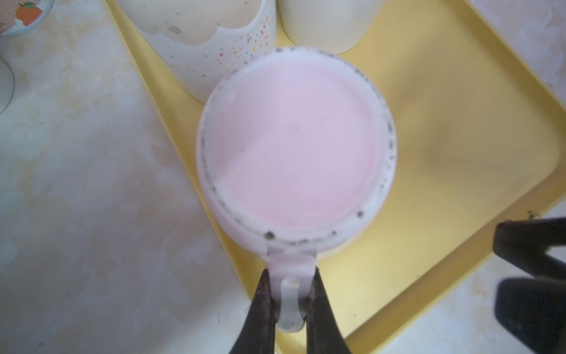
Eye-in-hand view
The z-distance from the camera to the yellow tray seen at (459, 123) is 16.1 centimeters.
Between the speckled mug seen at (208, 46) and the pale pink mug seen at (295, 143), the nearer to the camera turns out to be the pale pink mug.
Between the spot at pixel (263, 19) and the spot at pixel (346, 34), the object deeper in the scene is the spot at pixel (346, 34).
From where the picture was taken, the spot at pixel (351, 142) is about 6.6 centimeters away.
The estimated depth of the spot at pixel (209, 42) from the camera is 10.5 centimeters.
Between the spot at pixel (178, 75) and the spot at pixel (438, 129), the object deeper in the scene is the spot at pixel (438, 129).
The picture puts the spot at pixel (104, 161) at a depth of 15.9 centimeters.
